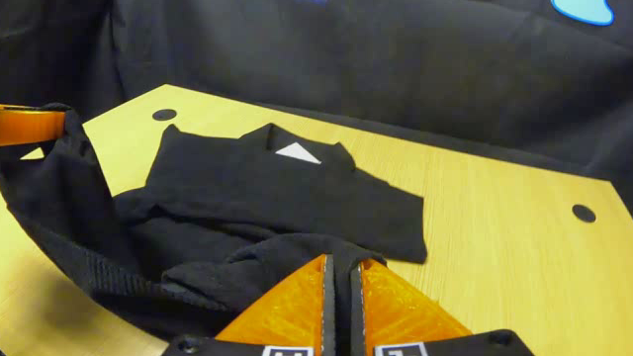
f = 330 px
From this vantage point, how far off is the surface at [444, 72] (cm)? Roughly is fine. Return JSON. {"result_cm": 61}
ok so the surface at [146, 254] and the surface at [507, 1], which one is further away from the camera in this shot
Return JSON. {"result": "surface at [507, 1]"}
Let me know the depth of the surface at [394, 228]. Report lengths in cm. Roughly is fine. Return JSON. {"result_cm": 38}
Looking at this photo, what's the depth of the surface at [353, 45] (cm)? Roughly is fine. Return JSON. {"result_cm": 64}
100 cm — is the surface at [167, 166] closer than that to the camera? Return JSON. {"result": true}
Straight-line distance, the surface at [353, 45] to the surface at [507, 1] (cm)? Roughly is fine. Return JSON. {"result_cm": 35}
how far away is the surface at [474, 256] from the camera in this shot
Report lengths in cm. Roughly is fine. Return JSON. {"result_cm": 34}
